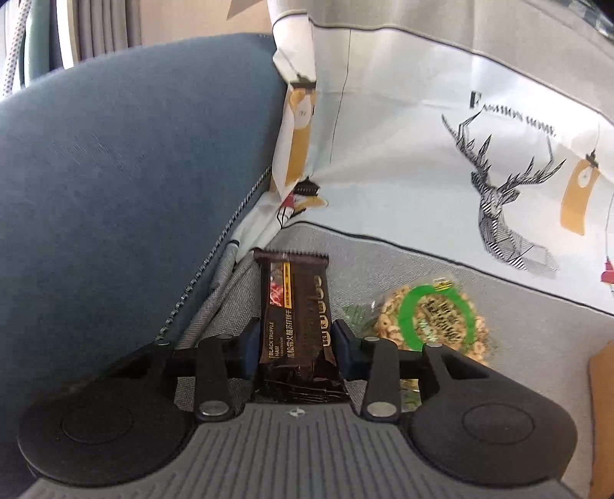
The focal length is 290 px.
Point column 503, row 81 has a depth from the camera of 23.8 cm.
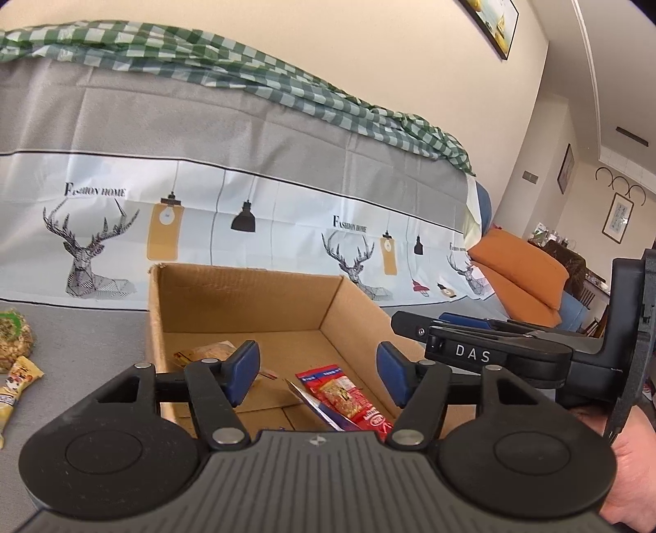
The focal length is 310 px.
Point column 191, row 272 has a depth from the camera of 33.7 cm.
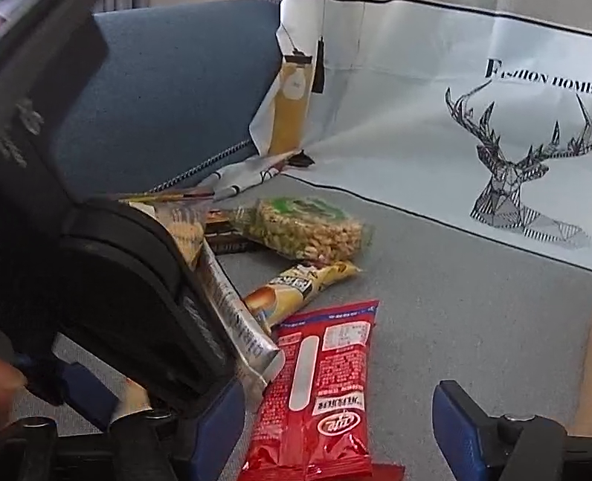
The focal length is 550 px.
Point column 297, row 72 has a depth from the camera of 58.1 cm.
